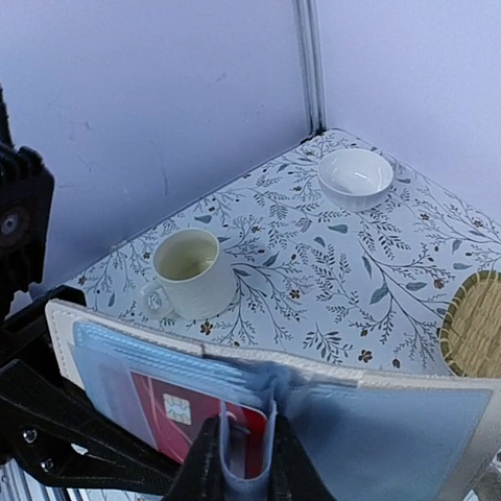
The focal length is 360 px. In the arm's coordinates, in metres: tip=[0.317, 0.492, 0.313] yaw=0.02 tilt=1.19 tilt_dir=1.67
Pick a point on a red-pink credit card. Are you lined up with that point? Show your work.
Red-pink credit card: pixel (166, 405)
Where the gripper would land if lowered straight down: (243, 430)
Error right in the image ≈ -0.021 m
Error up in the image ≈ 0.006 m
Image right, in the arm's axes = (cos(yaw), sin(yaw)) = (cos(0.02), sin(0.02)) = (1.000, 0.020)
Image up, in the arm's axes = (-sin(yaw), cos(yaw)) = (-0.020, 1.000)
Move = error right · image right + error up · image up = -0.021 · (1.000, 0.020) + 0.006 · (-0.020, 1.000) = (-0.021, 0.006) m
Target = tip + move = (0.317, 0.492) + (-0.021, 0.006) = (0.296, 0.498) m
Distance to move = √((-0.021)² + 0.006²) = 0.022 m
Lined up (within 0.02 m)? 0.022 ≥ 0.02, so no
